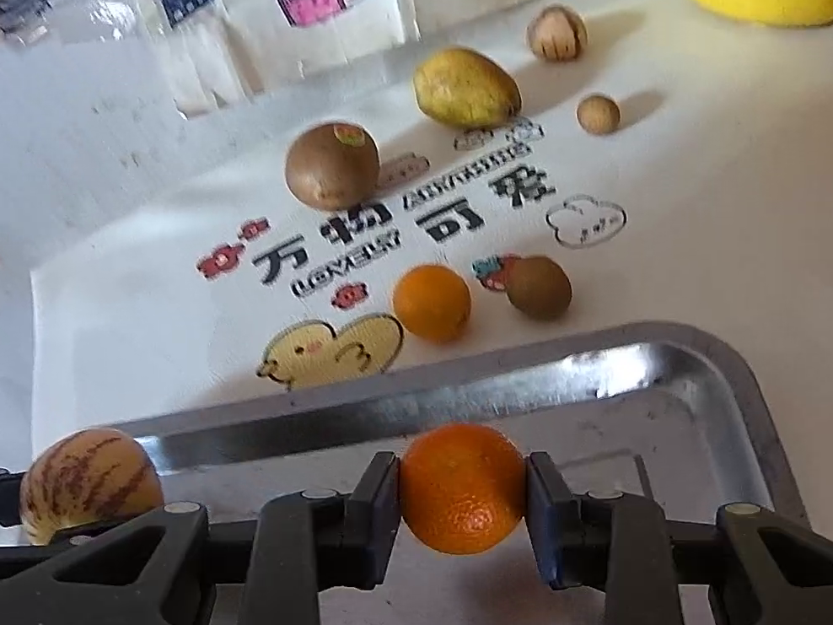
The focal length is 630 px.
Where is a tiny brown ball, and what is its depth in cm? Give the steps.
Pixel: (537, 282)
Edges: (508, 272), (570, 302)
Apparent size = √((570 − 508)² + (302 − 272)²) = 69 px
Physical size ≈ 3.1 cm
Distance = focal length × physical size / apparent size = 630 × 3.1 / 69 = 28.3 cm
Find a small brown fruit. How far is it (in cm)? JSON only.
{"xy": [330, 160], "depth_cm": 34.5}
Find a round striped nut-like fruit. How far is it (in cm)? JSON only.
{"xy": [92, 476], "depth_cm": 17.3}
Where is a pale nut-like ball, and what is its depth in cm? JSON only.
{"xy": [556, 35], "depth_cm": 44.4}
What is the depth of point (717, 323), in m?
0.257
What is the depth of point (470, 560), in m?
0.200
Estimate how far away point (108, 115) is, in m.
0.403
